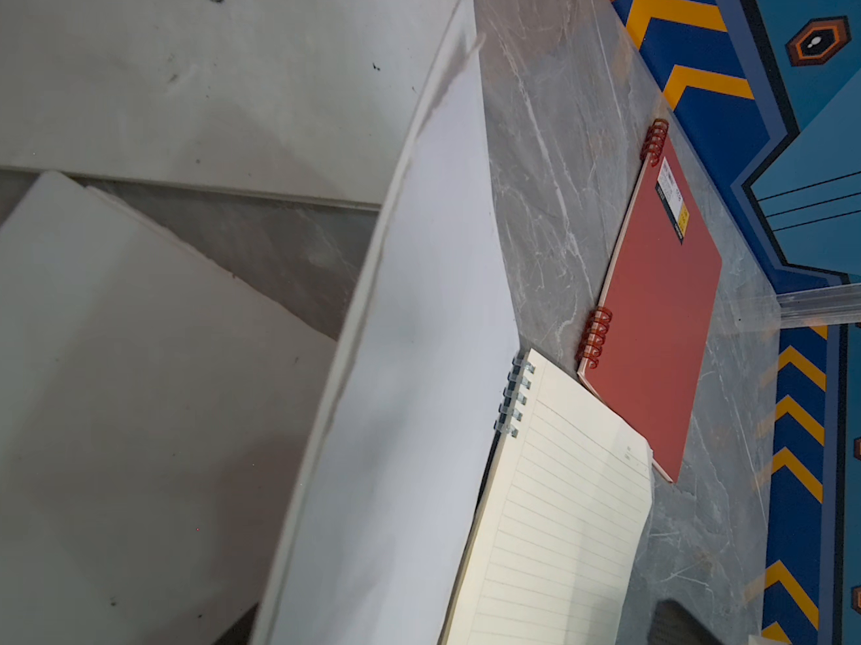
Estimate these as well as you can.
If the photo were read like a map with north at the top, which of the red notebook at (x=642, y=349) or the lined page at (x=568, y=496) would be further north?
the red notebook
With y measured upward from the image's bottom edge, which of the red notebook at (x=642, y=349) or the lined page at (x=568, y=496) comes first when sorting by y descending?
the red notebook
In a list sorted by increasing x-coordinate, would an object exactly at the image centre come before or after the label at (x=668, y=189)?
before
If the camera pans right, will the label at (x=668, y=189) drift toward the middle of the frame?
yes
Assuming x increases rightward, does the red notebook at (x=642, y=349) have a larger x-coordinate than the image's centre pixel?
yes
